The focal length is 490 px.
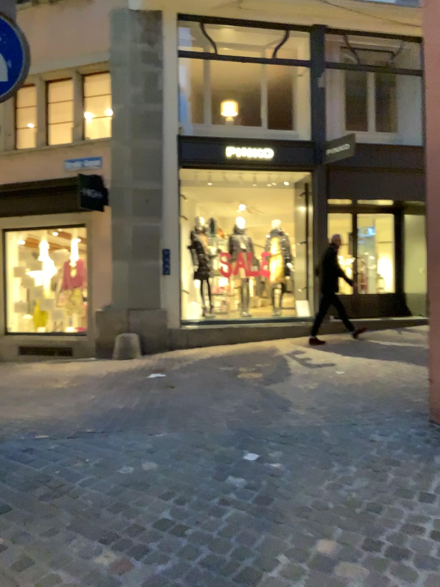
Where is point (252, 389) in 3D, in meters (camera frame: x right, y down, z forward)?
(0.31, 0.96, 4.62)

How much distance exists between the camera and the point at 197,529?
2174mm

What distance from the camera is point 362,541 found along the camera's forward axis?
6.61ft

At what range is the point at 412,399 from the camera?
151 inches

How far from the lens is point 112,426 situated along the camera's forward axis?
12.2ft

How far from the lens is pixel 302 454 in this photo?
9.71 ft

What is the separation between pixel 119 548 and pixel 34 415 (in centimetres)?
234

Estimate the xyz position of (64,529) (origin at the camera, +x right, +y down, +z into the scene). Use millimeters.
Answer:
(-709, 1110, 2264)

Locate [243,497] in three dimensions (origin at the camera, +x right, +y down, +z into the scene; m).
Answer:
(0.12, 1.03, 2.42)

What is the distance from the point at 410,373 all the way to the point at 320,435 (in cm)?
159

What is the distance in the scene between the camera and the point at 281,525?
216cm

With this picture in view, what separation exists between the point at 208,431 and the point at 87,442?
83 cm

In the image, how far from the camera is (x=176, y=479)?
2.67 meters

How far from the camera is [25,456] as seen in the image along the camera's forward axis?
316cm

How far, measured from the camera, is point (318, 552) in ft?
6.41
